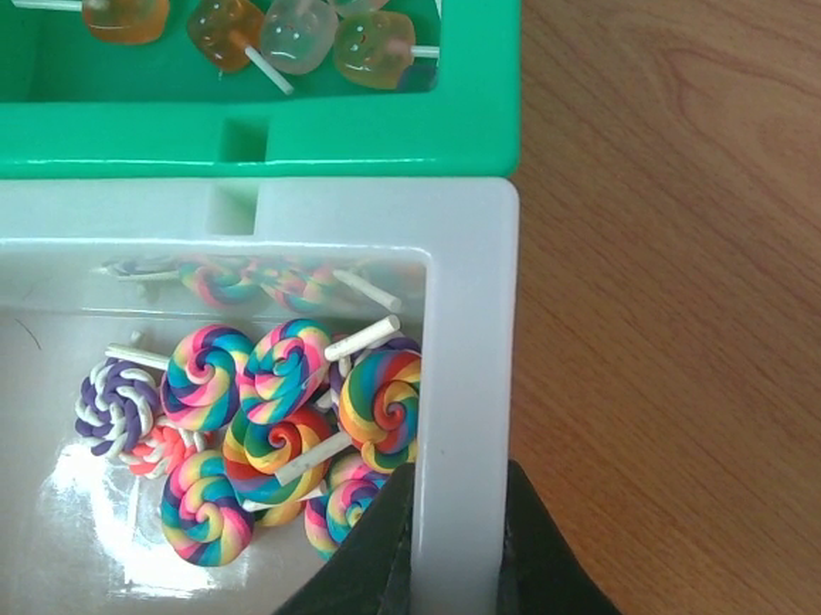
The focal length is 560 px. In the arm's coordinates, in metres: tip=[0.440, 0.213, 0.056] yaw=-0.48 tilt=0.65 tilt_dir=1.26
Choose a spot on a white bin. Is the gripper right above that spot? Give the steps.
White bin: at (90, 566)
Where the gripper would land: (460, 493)
Offset right in the image ≈ -0.102 m
Offset up in the image ≈ -0.029 m
Image right, in the arm's axes = (cos(yaw), sin(yaw)) = (cos(-0.48), sin(-0.48)) = (0.887, -0.462)
Image up, in the arm's axes = (-sin(yaw), cos(yaw)) = (0.462, 0.887)
Move = offset right × image right + offset up × image up = -0.102 × (0.887, -0.462) + (-0.029) × (0.462, 0.887) = (-0.104, 0.021) m
Target = tip + move = (0.440, 0.213) + (-0.104, 0.021) = (0.336, 0.234) m
Distance to move = √((-0.104)² + 0.021²) = 0.106 m
Lined up (within 0.02 m)? 0.106 ≥ 0.02, so no
